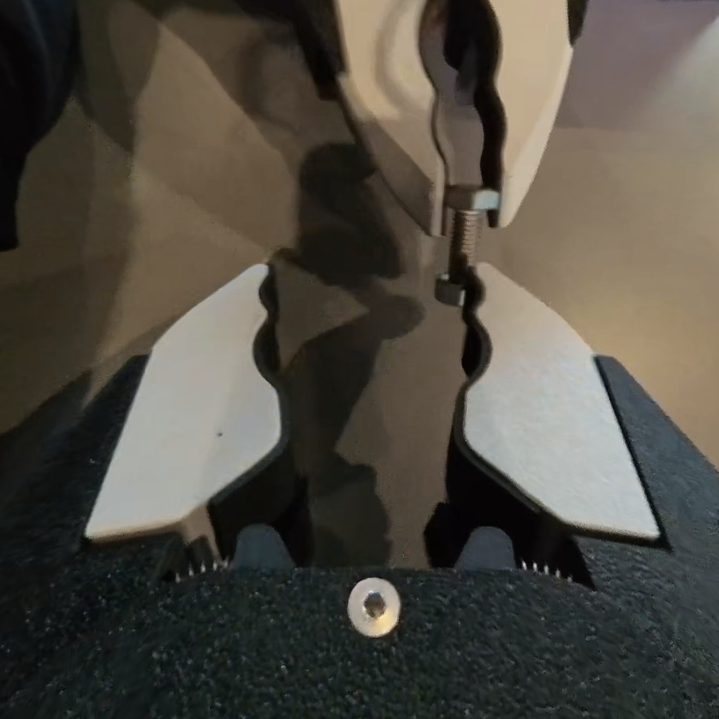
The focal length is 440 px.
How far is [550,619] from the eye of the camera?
51 millimetres

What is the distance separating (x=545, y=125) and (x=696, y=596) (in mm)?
124

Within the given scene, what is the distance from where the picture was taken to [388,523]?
0.496 feet

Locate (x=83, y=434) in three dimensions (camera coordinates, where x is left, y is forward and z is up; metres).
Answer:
(0.045, 0.077, -0.011)

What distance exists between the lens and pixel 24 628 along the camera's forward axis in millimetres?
56

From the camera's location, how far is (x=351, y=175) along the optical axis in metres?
0.18

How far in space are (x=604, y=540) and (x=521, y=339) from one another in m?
0.04

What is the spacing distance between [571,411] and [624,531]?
21 mm

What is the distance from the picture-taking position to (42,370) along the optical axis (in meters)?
0.14

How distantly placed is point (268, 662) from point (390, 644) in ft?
0.04

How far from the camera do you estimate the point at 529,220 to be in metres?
0.19

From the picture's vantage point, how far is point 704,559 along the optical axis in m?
0.06

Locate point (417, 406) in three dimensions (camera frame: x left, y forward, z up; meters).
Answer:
(-0.022, 0.162, -0.015)

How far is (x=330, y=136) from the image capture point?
0.588ft

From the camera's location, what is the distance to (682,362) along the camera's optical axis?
18.9cm

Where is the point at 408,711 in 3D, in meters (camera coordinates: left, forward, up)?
(-0.005, 0.046, -0.032)
